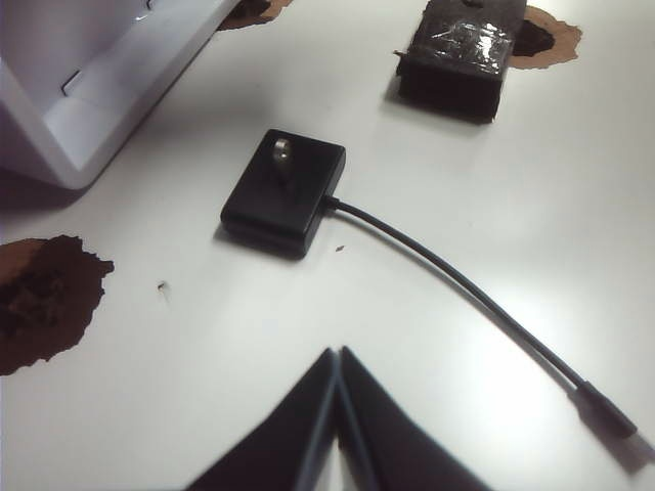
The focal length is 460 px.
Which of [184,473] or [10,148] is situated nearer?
[184,473]

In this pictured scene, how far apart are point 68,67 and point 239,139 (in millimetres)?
117

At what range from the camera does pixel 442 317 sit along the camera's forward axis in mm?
240

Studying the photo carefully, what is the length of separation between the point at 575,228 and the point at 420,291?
0.327 feet

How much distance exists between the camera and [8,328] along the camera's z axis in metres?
0.24

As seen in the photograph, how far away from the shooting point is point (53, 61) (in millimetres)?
285

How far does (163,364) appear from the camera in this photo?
231mm

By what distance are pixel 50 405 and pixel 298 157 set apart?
0.584 feet

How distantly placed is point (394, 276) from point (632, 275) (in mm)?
127

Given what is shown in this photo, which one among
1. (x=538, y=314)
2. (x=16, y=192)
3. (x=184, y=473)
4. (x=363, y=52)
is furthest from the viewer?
(x=363, y=52)

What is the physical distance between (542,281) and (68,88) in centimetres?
30.9

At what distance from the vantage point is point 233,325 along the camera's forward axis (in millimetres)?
239

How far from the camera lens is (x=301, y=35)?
1.146 ft

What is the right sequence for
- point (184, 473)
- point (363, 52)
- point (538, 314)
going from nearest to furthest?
1. point (184, 473)
2. point (538, 314)
3. point (363, 52)

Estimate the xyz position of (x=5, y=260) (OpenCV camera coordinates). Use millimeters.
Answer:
(-185, 8, 261)

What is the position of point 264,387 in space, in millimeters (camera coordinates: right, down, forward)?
(-35, 68, 225)

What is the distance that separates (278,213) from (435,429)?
132mm

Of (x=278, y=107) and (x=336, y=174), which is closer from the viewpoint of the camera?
(x=336, y=174)

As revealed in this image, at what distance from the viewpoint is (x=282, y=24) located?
35.5 cm

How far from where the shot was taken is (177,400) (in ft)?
0.73

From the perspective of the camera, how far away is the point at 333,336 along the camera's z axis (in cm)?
23.6

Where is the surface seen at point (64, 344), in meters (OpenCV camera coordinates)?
(-0.138, 0.050, 0.237)

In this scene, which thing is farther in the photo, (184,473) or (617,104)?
(617,104)
